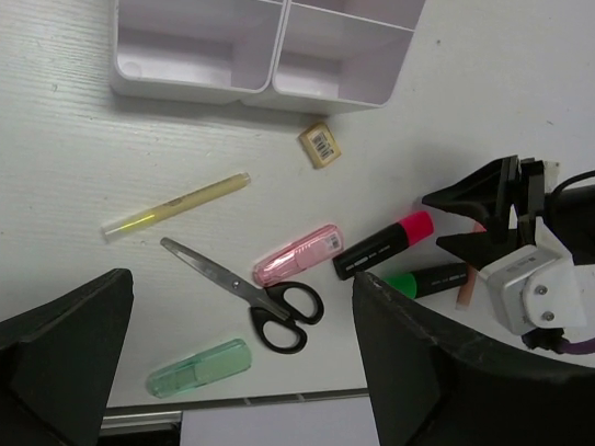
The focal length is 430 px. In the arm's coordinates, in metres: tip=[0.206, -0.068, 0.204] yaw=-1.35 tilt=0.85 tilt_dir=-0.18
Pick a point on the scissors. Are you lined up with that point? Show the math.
Scissors: at (270, 307)
Where the gripper would land if lowered vertically: (148, 224)
Offset right in the picture ~ 0.101 m
Offset up in the picture ~ -0.076 m
Picture right, in the arm's axes = (cos(yaw), sin(yaw)) = (cos(-1.35), sin(-1.35)) = (0.219, -0.976)
Picture up, in the arm's axes = (-sin(yaw), cos(yaw)) = (0.976, 0.219)
Move = offset right * picture right + offset up * picture up = 0.101 * (0.219, -0.976) + (-0.076) * (0.976, 0.219) = (-0.052, -0.115) m
Goal = tip + move = (0.206, -0.068) + (-0.052, -0.115) = (0.154, -0.183) m
Length of the move = sqrt((-0.052)**2 + (-0.115)**2) = 0.126 m
Lined up (within 0.02 m)? 0.126 >= 0.02, so no
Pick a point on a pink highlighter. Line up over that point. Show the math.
Pink highlighter: at (321, 244)
Where the gripper would land if lowered vertically: (148, 224)
Offset right in the picture ~ 0.144 m
Offset up in the picture ~ -0.022 m
Picture right, in the arm's axes = (cos(yaw), sin(yaw)) = (cos(-1.35), sin(-1.35)) = (0.219, -0.976)
Picture up, in the arm's axes = (-sin(yaw), cos(yaw)) = (0.976, 0.219)
Move = offset right * picture right + offset up * picture up = 0.144 * (0.219, -0.976) + (-0.022) * (0.976, 0.219) = (0.010, -0.145) m
Goal = tip + move = (0.206, -0.068) + (0.010, -0.145) = (0.216, -0.213) m
Length of the move = sqrt(0.010**2 + (-0.145)**2) = 0.145 m
Lined up before moving (within 0.02 m)? 0.145 >= 0.02, so no
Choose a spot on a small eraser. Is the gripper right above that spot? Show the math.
Small eraser: at (319, 143)
Where the gripper would land if lowered vertically: (148, 224)
Offset right in the picture ~ 0.138 m
Offset up in the picture ~ 0.064 m
Picture right, in the arm's axes = (cos(yaw), sin(yaw)) = (cos(-1.35), sin(-1.35)) = (0.219, -0.976)
Picture up, in the arm's axes = (-sin(yaw), cos(yaw)) = (0.976, 0.219)
Move = offset right * picture right + offset up * picture up = 0.138 * (0.219, -0.976) + 0.064 * (0.976, 0.219) = (0.093, -0.121) m
Goal = tip + move = (0.206, -0.068) + (0.093, -0.121) = (0.299, -0.189) m
Length of the move = sqrt(0.093**2 + (-0.121)**2) = 0.153 m
Lined up (within 0.02 m)? 0.153 >= 0.02, so no
